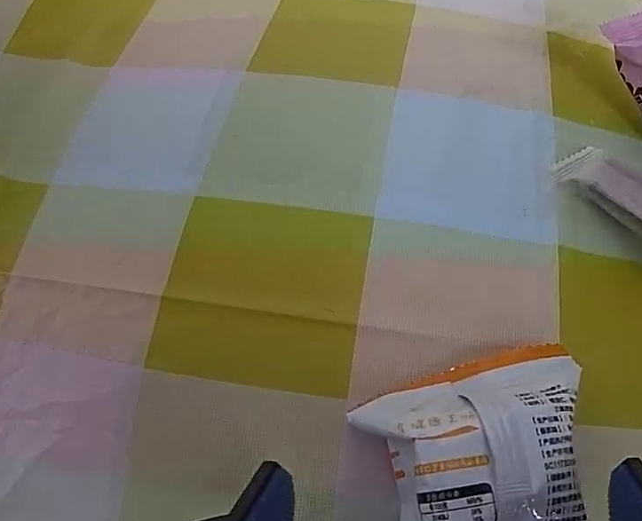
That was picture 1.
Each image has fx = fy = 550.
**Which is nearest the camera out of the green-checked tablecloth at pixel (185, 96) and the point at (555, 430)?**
The point at (555, 430)

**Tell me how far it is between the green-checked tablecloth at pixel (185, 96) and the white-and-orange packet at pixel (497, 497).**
~164 millimetres

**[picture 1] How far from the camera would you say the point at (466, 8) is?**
~214 millimetres

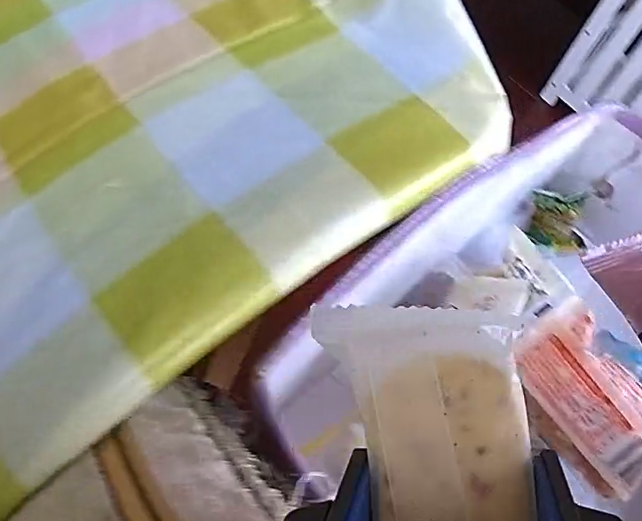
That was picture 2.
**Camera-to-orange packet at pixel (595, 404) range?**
~231 millimetres

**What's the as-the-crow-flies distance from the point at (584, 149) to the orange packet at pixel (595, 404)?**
~205 millimetres

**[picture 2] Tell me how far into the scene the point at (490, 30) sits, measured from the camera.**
~1339 millimetres

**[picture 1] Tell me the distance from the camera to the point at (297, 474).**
~129 millimetres

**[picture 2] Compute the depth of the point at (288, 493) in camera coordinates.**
~169 millimetres

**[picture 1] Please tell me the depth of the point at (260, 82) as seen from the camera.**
~192 millimetres

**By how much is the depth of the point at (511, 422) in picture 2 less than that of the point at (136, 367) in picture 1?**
34 millimetres

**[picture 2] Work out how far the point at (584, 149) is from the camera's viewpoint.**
~356 millimetres

